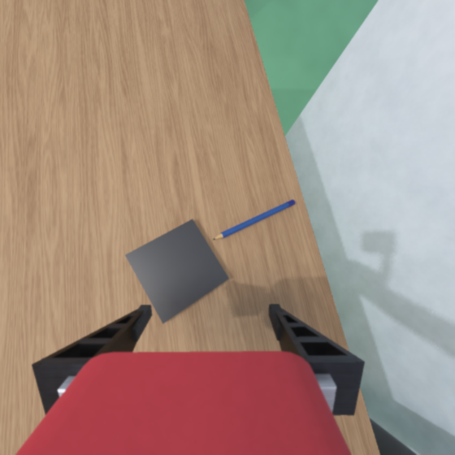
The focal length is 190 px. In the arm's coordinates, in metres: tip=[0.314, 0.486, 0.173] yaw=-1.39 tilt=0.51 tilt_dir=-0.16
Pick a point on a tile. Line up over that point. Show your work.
Tile: at (176, 270)
Going straight down, the gripper lands at: (201, 297)
Gap right in the image: about -0.028 m
Gap up in the image: about 0.030 m
Image right, in the arm's axes = (cos(yaw), sin(yaw)) = (cos(-1.39), sin(-1.39)) = (0.180, -0.984)
Image up, in the arm's axes = (-sin(yaw), cos(yaw)) = (0.984, 0.180)
Move = gap right * image right + gap up * image up = -0.028 * (0.180, -0.984) + 0.030 * (0.984, 0.180) = (0.024, 0.033) m
Target = tip + move = (0.314, 0.486) + (0.024, 0.033) = (0.338, 0.519) m
Length of the move = sqrt(0.024^2 + 0.033^2) = 0.041 m
Lined up before the move (within 0.02 m)? 0.041 >= 0.02, so no
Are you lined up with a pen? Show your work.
Pen: at (254, 219)
Going straight down, the gripper lands at: (201, 297)
Gap right in the image: about 0.062 m
Gap up in the image: about 0.091 m
Image right, in the arm's axes = (cos(yaw), sin(yaw)) = (cos(-1.39), sin(-1.39)) = (0.180, -0.984)
Image up, in the arm's axes = (-sin(yaw), cos(yaw)) = (0.984, 0.180)
Move = gap right * image right + gap up * image up = 0.062 * (0.180, -0.984) + 0.091 * (0.984, 0.180) = (0.101, -0.045) m
Target = tip + move = (0.314, 0.486) + (0.101, -0.045) = (0.415, 0.441) m
Length of the move = sqrt(0.101^2 + (-0.045)^2) = 0.111 m
Lined up (within 0.02 m)? 0.111 >= 0.02, so no
